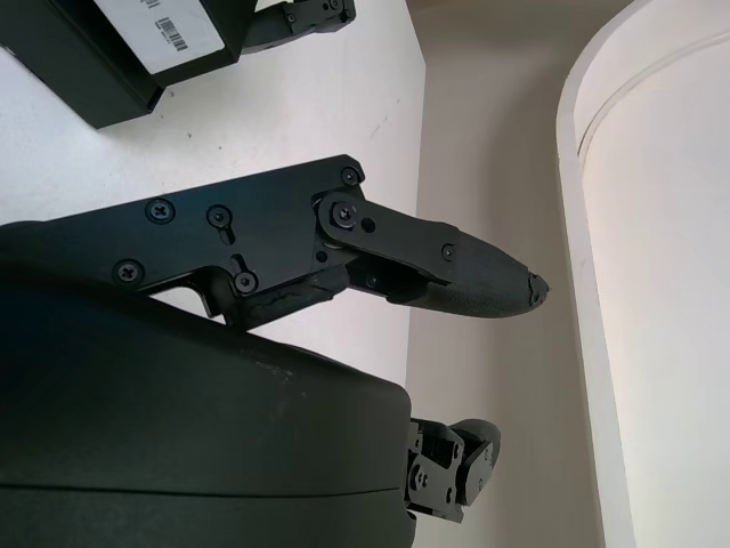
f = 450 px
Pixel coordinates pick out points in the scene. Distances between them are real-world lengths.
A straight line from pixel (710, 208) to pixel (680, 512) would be 46.6 centimeters long.
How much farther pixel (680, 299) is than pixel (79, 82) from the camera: 48.4 centimeters.
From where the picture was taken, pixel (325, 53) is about 48.5 centimeters away.
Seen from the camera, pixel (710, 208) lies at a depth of 72.4 centimeters.
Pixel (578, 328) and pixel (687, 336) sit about 19.0 centimeters from each other.
